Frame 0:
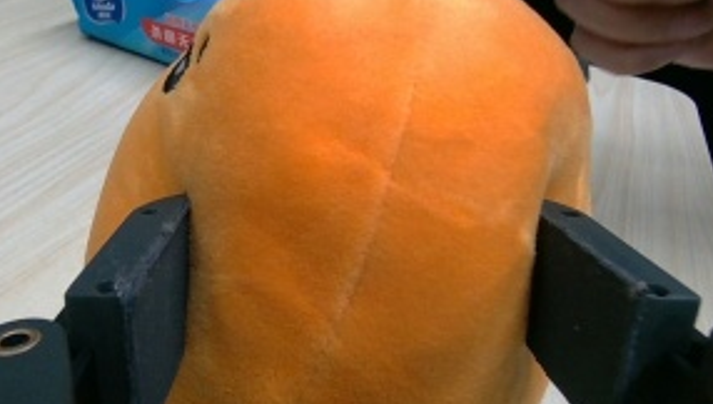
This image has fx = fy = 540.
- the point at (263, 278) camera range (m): 0.079
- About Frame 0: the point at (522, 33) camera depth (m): 0.090
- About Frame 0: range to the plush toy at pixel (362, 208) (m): 0.078
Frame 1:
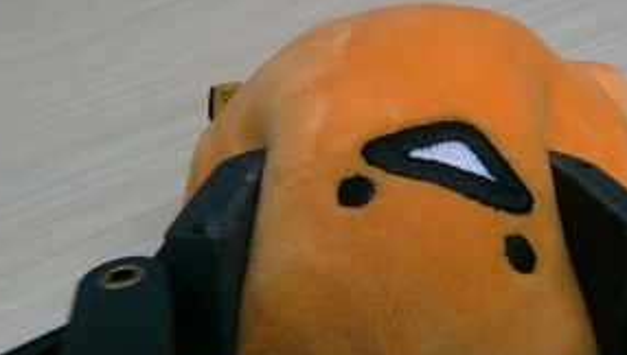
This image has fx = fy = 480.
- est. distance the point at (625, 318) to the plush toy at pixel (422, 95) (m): 0.051
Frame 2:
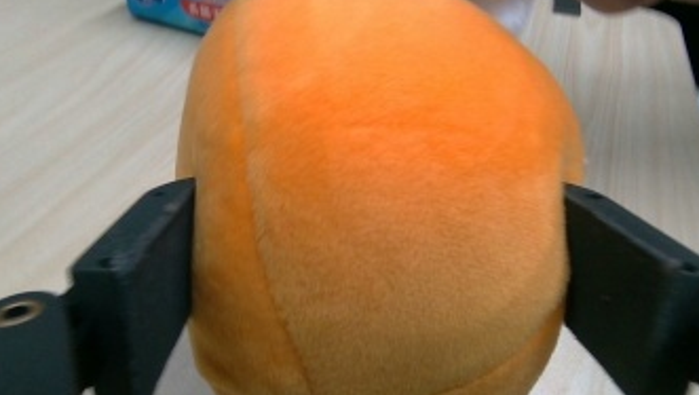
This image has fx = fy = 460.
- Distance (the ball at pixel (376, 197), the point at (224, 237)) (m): 0.025
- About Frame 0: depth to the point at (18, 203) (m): 0.215
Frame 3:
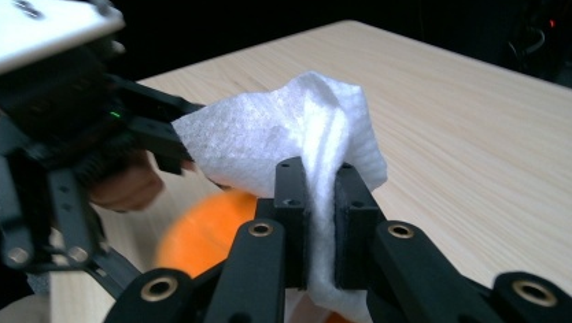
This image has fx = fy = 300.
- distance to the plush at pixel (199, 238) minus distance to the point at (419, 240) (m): 0.058
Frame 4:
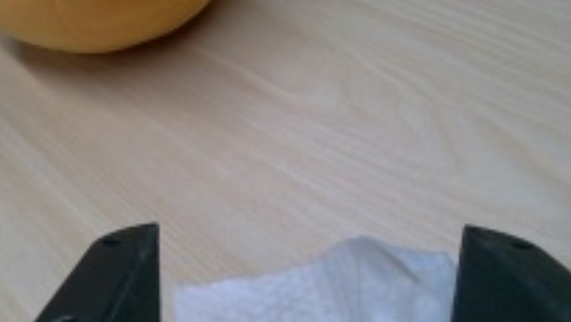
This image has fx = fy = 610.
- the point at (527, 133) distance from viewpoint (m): 0.205
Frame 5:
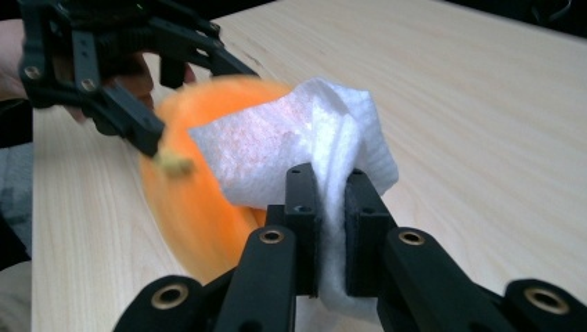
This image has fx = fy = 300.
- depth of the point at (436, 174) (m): 0.237
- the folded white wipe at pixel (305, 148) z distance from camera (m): 0.105
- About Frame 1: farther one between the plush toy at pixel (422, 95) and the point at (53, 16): point at (53, 16)
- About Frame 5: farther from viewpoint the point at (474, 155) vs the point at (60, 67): point at (474, 155)
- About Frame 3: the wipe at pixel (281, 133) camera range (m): 0.107
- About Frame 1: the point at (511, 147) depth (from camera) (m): 0.087
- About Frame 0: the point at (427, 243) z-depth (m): 0.079
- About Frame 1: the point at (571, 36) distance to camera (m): 0.270
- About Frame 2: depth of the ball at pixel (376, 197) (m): 0.069
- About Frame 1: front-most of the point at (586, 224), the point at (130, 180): point at (586, 224)
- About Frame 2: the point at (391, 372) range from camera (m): 0.068
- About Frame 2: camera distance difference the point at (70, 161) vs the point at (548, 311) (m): 0.149
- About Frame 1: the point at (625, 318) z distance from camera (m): 0.070
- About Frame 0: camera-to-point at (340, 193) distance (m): 0.078
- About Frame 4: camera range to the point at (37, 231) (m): 0.202
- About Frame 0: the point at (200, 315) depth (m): 0.082
